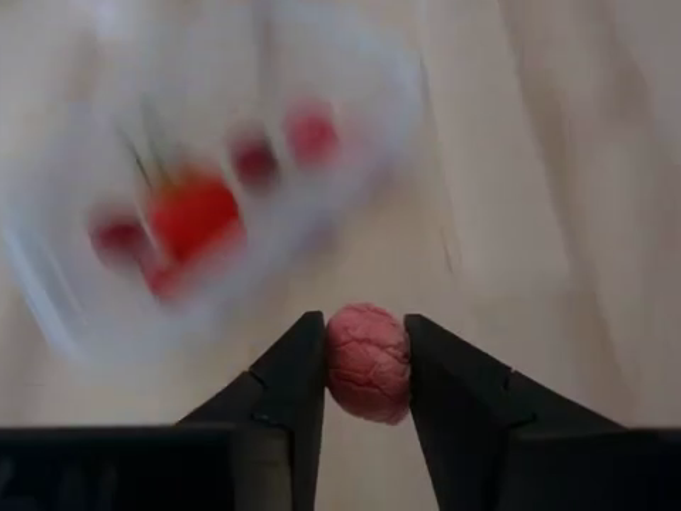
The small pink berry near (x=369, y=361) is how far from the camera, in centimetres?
The depth is 9.6 cm.
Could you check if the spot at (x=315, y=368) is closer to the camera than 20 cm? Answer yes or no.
yes
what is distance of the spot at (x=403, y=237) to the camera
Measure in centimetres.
Its depth is about 20.2 cm.
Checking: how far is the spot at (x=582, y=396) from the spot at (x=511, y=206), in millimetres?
Best guess: 79 mm.
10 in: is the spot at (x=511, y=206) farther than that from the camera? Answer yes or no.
no
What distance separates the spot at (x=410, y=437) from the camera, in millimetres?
It's roughly 167 mm from the lens.
